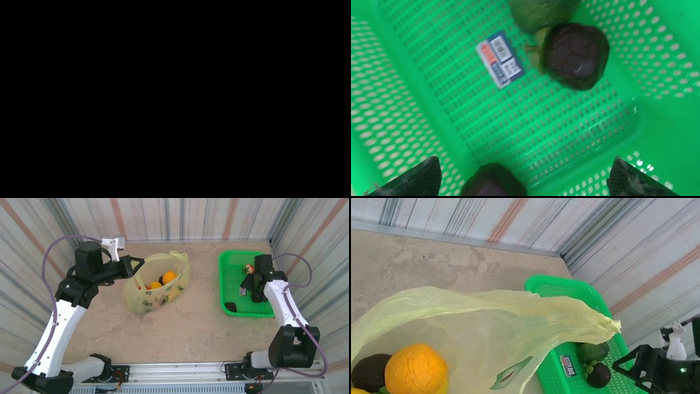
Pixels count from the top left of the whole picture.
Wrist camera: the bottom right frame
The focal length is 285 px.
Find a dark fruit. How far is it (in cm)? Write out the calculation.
Pixel: (368, 371)
Opposite edges: (365, 389), (373, 355)
Apparent size = √((373 − 365)² + (389 − 355)²) = 35 px
Real size ≈ 4.7 cm
Depth = focal length × real size / apparent size = 285 × 4.7 / 35 = 38.3 cm
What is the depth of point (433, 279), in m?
0.563
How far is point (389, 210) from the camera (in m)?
0.554
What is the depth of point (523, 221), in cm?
75.5
